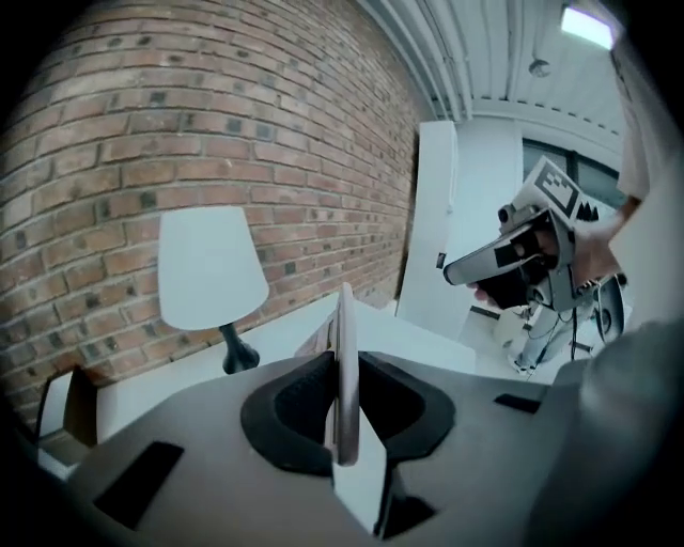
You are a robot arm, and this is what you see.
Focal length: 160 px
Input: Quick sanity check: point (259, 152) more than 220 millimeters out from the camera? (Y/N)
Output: Y
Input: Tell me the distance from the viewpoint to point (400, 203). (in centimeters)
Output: 109.0 centimeters
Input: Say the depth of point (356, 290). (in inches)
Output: 36.2 inches
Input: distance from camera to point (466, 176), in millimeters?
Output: 1574 millimeters
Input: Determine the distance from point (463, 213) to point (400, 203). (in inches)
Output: 50.8 inches
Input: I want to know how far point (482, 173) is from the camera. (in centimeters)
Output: 145.2 centimeters
